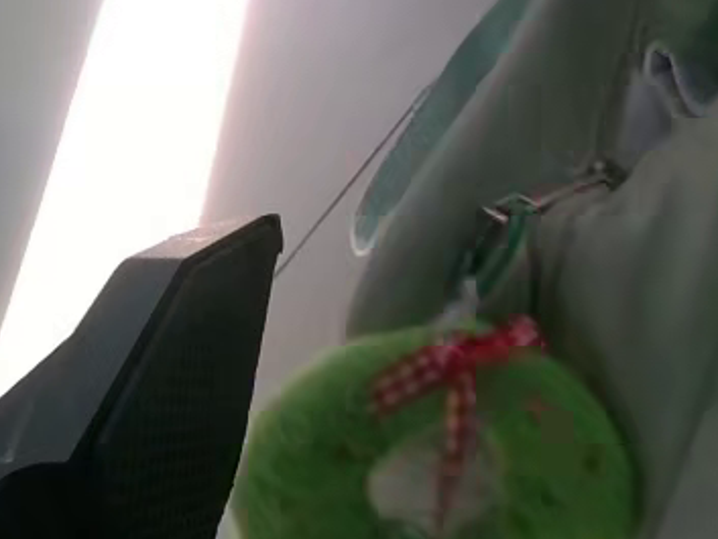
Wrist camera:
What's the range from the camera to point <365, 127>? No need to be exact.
408 mm.
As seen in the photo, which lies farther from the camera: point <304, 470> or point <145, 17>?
Point <145, 17>.
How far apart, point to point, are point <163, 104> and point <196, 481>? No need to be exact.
409 mm.
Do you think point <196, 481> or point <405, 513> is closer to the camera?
Point <196, 481>.
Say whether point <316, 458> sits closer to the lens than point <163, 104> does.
Yes.
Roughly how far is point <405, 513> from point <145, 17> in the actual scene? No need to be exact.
432 mm.
